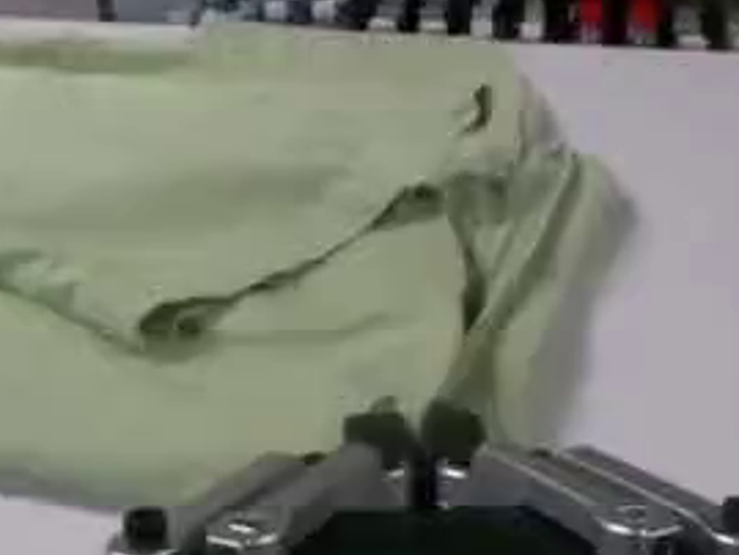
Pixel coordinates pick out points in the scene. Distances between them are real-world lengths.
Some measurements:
**Checking: how far is the point at (526, 317) from the point at (699, 149)?**
Just about 16.7 centimetres.

**Give me the range from the camera to the point at (699, 149).**
40.7 centimetres, roughly.

**Would you say the point at (385, 333) or the point at (306, 221) is farther from the camera?**
The point at (306, 221) lies farther out.

